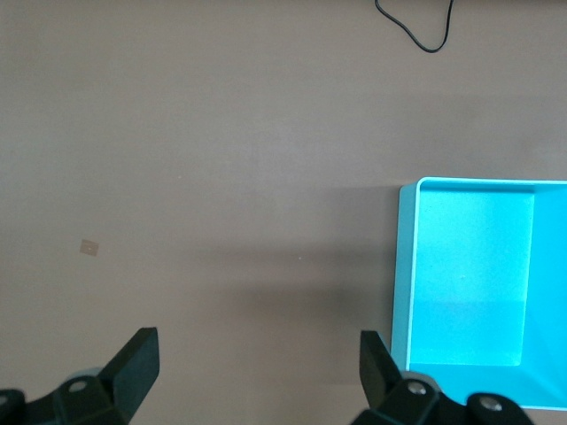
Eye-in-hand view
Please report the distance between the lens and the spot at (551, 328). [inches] Its depth is about 20.4 inches.
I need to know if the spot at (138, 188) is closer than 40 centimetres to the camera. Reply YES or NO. NO
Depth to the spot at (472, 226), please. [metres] The depth is 0.563 metres.
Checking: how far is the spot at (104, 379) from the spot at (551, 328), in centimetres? Somewhere around 62.9 centimetres.
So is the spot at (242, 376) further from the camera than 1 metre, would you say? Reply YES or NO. NO
